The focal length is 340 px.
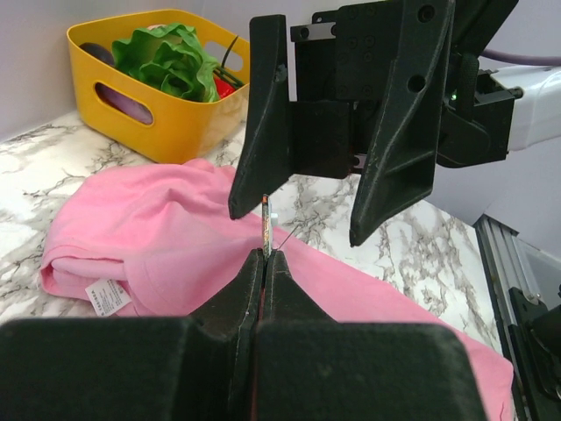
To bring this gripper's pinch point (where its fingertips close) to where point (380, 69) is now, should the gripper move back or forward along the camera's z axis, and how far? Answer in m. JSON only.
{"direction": "forward", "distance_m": 0.038}

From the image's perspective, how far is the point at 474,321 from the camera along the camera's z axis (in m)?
0.511

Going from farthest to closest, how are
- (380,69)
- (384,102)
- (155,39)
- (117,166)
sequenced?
(117,166)
(155,39)
(380,69)
(384,102)

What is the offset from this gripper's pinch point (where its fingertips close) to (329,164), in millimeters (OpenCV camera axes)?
(37, -52, 76)

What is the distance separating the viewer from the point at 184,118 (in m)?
0.419

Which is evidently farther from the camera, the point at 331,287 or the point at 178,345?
the point at 331,287

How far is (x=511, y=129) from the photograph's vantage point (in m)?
0.259

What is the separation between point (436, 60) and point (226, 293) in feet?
0.464

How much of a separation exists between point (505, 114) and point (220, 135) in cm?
39.5

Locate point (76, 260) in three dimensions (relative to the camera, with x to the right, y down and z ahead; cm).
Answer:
(-18.4, 4.0, 30.3)

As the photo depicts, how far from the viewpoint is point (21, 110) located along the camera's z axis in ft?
1.351

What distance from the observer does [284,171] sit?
0.214 meters

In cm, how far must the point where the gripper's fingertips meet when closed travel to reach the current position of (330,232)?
38.4

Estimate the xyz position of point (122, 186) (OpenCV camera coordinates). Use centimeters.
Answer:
(-18.6, -3.3, 39.5)

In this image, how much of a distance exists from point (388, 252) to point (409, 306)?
4.10 inches

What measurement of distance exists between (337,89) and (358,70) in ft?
0.054

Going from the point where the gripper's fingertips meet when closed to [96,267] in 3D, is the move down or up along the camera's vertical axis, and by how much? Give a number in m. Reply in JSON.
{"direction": "down", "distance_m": 0.029}

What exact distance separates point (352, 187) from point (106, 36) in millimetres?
459

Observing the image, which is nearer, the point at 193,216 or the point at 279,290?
the point at 279,290

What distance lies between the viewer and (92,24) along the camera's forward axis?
44.5cm

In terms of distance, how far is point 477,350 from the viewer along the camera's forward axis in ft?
1.466

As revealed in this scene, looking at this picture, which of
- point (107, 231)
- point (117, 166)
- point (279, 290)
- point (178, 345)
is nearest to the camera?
point (178, 345)

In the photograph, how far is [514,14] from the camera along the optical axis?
55.1 cm

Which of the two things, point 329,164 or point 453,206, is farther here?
point 453,206

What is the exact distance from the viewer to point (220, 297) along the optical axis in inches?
3.61

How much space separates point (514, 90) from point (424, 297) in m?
0.336

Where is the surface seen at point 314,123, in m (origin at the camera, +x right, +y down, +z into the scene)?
(0.020, -0.058, 0.218)
